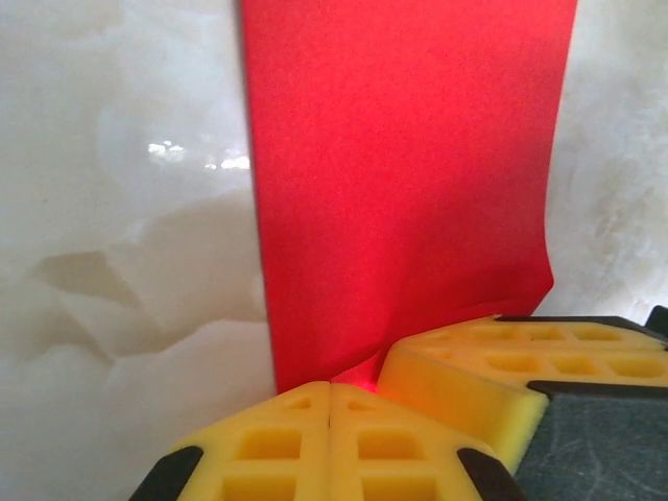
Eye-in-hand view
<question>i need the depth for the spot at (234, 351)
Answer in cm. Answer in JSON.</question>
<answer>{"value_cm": 8.4}</answer>
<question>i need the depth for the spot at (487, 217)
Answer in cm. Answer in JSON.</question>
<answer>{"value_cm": 11.4}</answer>
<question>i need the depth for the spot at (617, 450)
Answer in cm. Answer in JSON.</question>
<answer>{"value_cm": 6.6}</answer>
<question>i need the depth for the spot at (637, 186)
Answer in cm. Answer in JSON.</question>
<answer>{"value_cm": 16.1}</answer>
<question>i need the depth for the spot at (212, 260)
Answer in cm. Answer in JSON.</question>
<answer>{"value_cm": 7.6}</answer>
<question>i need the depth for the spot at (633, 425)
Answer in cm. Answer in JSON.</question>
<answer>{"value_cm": 6.5}</answer>
